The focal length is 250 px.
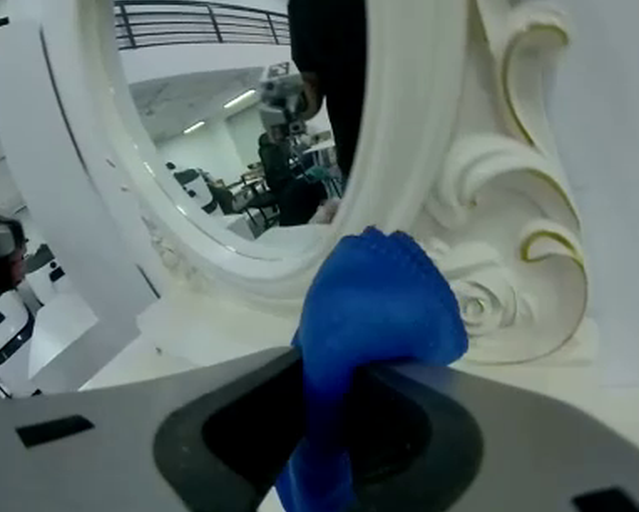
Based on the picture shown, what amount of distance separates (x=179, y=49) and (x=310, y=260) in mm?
4204

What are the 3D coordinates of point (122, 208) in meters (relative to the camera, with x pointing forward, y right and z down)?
(0.654, -0.606, -0.133)

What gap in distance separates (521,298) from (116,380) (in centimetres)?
75.6

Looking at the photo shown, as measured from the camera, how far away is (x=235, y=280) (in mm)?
353

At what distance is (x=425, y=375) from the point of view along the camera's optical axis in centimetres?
7.9

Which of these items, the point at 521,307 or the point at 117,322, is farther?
the point at 117,322

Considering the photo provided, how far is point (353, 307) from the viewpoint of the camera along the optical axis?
9.7 cm

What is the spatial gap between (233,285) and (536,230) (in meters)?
0.357

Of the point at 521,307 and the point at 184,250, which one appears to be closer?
the point at 521,307

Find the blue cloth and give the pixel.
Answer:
(357, 342)

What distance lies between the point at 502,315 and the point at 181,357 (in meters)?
0.428

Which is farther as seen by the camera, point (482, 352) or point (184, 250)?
point (184, 250)

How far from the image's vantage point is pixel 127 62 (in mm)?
2138

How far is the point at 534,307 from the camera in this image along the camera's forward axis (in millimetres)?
149

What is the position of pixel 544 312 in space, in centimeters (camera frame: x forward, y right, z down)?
(14.6, 16.1, 4.4)

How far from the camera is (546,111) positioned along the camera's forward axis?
89 millimetres

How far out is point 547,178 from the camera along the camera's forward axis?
4.11 inches

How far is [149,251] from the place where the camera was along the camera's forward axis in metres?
0.706
